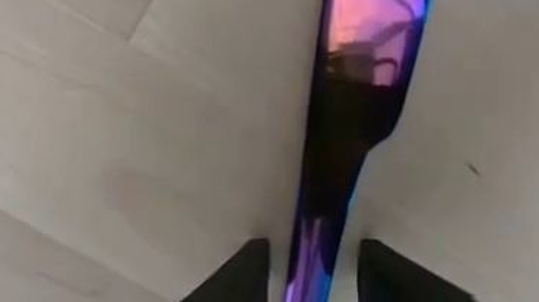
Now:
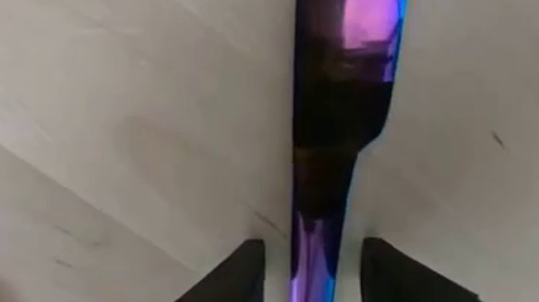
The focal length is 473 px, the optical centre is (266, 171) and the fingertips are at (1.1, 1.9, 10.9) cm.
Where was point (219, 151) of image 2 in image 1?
[204, 193]
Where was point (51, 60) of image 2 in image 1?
[37, 121]
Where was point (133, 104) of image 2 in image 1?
[118, 155]
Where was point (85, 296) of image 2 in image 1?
out of view
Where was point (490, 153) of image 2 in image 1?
[466, 181]
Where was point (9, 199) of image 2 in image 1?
[2, 255]
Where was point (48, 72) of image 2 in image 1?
[34, 132]
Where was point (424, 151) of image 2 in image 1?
[407, 180]
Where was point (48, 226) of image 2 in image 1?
[43, 279]
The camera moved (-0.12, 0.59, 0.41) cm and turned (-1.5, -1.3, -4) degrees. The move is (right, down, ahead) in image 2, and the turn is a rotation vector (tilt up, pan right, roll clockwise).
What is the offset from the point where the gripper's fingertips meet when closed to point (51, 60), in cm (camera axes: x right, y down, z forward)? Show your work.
Match in image 1: (37, 121)
Lens distortion: small
With the camera's turn undone = (37, 121) rotated by (1.5, 1.3, 4) degrees = (54, 94)
Disparity in y = 94 − 60 = 34 px
Pixels from centre = 94 − 171 = -77 px
Depth = (focal length × move down − pixels from centre × move ahead) / disparity = (473 × 0.59 − (-77) × 0.41) / 34 = (279.07 − (-31.57)) / 34 = 310.64 / 34 = 9.1 cm
Right of the camera = (x − centre x) × depth / focal length = (51 − 266) × 9.1 / 473 = -4.1 cm
Down from the camera = (y − centre y) × depth / focal length = (60 − 171) × 9.1 / 473 = -2.1 cm
From the fingertips = (right, down, depth) − fingertips = (-4.1, -2.1, 9.1) − (1.1, 1.9, 10.9) = (-5.2, -4.0, -1.8) cm
Is that point where the fingertips would close? no
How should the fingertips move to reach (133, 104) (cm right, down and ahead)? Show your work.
Match in image 1: (118, 155)
Lens distortion: small
With the camera's turn undone = (118, 155) rotated by (1.5, 1.3, 4) degrees = (131, 133)
Disparity in y = 133 − 104 = 29 px
Pixels from centre = 133 − 171 = -38 px
Depth = (focal length × move down − pixels from centre × move ahead) / disparity = (473 × 0.59 − (-38) × 0.41) / 29 = (279.07 − (-15.58)) / 29 = 294.65 / 29 = 10.2 cm
Right of the camera = (x − centre x) × depth / focal length = (133 − 266) × 10.2 / 473 = -2.9 cm
Down from the camera = (y − centre y) × depth / focal length = (104 − 171) × 10.2 / 473 = -1.4 cm
From the fingertips = (right, down, depth) − fingertips = (-2.9, -1.4, 10.2) − (1.1, 1.9, 10.9) = (-4.0, -3.3, -0.7) cm
Is that point where the fingertips would close? no
